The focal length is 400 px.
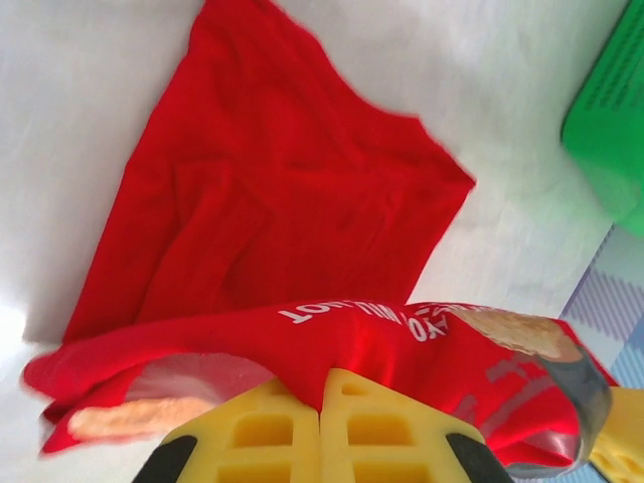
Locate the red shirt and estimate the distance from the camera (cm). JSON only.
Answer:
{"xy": [282, 191], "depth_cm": 22.8}

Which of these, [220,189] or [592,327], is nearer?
[220,189]

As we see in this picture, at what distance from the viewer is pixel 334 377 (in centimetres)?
8.3

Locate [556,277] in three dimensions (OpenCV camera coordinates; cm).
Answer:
(32.9, 4.7, 53.5)

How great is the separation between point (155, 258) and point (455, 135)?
0.762ft

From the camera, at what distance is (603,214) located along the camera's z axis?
546 mm

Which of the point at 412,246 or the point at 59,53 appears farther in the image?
the point at 412,246

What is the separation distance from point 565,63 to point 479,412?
0.362 meters

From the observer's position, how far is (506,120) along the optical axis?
13.10 inches

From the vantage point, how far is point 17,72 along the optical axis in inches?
5.74

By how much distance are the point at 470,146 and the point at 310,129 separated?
0.160m

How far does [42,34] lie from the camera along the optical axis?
0.479ft

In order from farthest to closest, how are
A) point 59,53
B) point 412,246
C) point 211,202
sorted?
point 412,246
point 211,202
point 59,53

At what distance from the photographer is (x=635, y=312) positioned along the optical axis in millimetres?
592

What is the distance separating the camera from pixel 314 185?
24.0 centimetres

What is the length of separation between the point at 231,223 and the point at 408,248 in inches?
5.61

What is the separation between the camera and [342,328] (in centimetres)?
9.3

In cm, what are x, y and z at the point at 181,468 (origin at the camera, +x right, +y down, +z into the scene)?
(-1.9, 3.2, 5.5)
